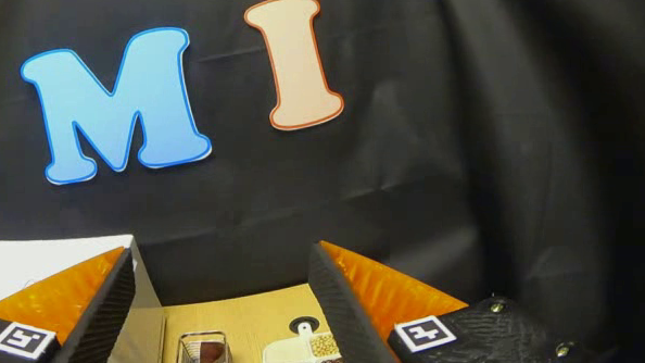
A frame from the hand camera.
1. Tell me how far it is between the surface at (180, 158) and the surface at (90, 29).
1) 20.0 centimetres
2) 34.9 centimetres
2
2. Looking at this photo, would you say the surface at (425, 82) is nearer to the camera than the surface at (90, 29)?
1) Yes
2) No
2
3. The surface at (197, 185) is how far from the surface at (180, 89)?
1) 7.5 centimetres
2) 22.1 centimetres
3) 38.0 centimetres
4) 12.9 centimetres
2
